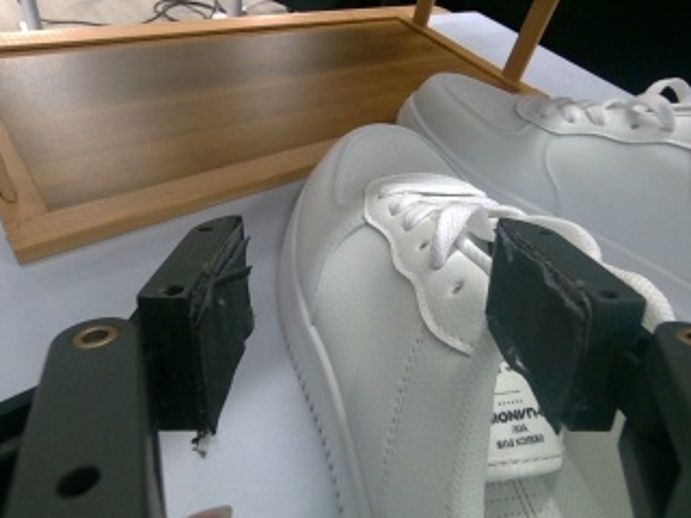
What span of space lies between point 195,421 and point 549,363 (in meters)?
0.06

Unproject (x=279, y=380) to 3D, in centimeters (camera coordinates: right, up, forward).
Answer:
(-2.9, -5.3, 20.3)

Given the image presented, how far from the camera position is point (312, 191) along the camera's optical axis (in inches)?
8.94

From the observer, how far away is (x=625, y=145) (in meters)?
0.25

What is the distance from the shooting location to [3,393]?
174 millimetres

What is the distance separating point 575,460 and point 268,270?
0.522ft

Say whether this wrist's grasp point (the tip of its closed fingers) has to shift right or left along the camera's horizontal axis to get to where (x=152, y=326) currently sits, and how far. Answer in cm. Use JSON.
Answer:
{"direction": "left", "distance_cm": 3.5}

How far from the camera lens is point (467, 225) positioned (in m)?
0.13

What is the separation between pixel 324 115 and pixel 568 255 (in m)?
0.30

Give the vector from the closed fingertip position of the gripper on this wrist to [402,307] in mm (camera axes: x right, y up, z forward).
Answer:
(13, -19, 34)

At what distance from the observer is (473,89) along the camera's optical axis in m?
0.30

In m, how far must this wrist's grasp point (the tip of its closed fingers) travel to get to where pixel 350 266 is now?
0.07

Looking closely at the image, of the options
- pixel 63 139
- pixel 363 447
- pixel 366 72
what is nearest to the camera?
pixel 363 447

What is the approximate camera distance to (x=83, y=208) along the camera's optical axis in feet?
0.78

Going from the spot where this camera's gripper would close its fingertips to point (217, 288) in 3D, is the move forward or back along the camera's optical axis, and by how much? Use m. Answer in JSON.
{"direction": "back", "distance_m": 0.022}

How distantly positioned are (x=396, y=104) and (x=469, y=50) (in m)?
0.18

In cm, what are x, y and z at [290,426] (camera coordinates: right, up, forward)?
(-2.2, -6.8, 19.0)

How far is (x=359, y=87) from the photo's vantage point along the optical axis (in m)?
0.41

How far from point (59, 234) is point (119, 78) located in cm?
16.7

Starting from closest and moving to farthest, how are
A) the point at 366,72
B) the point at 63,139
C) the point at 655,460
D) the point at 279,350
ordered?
the point at 655,460 < the point at 279,350 < the point at 63,139 < the point at 366,72

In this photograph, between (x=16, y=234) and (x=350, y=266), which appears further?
(x=16, y=234)

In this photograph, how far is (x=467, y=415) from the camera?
0.354 ft

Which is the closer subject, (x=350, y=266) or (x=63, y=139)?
(x=350, y=266)

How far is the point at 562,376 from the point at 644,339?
14 mm

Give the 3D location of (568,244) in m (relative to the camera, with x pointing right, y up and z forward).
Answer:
(0.045, 0.003, 0.094)

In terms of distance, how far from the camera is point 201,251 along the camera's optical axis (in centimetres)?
9.0

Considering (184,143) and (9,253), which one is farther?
(184,143)
